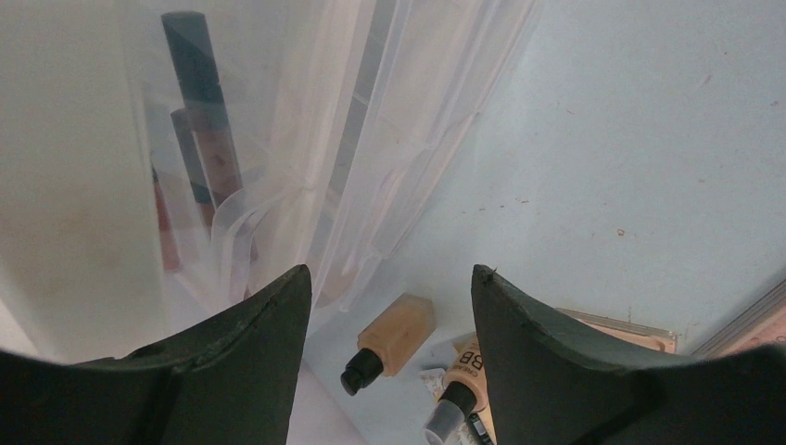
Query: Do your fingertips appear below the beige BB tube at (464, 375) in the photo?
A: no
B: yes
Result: A: no
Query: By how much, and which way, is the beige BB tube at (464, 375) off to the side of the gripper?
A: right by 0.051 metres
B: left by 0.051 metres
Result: A: right by 0.051 metres
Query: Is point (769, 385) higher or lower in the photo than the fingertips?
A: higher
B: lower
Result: B: lower
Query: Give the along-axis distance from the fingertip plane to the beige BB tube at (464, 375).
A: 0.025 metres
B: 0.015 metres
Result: B: 0.015 metres
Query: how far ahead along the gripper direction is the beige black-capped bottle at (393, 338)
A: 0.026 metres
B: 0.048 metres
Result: B: 0.048 metres
